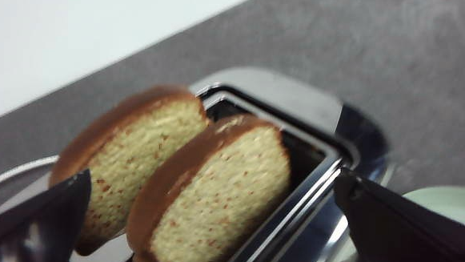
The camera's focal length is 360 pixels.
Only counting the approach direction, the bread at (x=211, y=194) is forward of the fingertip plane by 4cm.
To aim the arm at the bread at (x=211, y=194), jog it 0cm to the left and 3cm down.
